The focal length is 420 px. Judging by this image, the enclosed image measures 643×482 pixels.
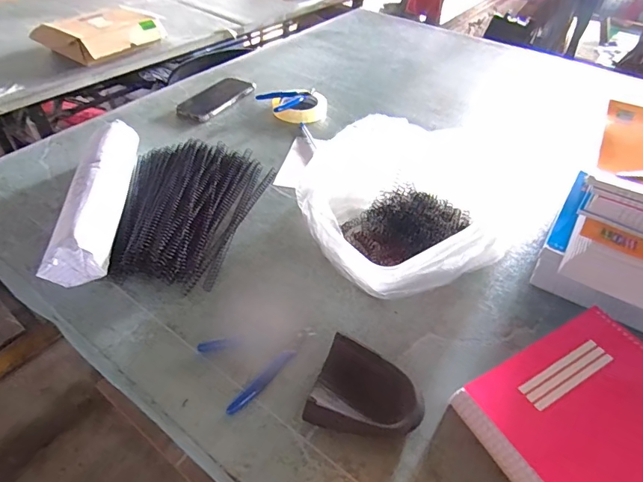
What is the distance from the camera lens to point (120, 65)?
53.72 inches

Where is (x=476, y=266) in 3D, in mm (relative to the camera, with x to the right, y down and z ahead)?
(191, 31, 523)

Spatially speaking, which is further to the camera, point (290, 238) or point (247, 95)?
point (247, 95)

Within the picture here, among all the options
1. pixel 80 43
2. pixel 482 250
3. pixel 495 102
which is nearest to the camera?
pixel 482 250

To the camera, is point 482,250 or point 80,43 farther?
point 80,43

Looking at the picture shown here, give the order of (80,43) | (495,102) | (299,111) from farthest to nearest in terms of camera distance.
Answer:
(80,43), (495,102), (299,111)

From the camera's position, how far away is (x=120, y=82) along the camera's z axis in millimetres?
1497

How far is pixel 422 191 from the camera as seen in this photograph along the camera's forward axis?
2.116 feet

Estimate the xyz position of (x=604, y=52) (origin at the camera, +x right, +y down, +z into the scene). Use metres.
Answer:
(1.509, -1.003, 2.259)

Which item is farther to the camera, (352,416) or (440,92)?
(440,92)

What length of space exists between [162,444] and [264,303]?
26.01 inches

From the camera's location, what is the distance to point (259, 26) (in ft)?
5.66

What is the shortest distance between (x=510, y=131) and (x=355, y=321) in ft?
1.90

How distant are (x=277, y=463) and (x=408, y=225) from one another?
0.34m

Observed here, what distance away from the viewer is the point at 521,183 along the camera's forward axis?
0.63 meters

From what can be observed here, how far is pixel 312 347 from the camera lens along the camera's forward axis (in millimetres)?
469

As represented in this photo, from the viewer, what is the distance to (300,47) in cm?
117.2

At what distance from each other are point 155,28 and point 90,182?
3.651 feet

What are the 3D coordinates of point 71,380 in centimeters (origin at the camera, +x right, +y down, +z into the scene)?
(-79.2, 44.2, 134.2)

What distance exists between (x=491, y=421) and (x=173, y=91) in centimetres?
85.5

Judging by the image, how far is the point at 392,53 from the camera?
1175mm

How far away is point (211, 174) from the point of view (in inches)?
26.35

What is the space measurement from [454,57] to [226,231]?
0.91 metres
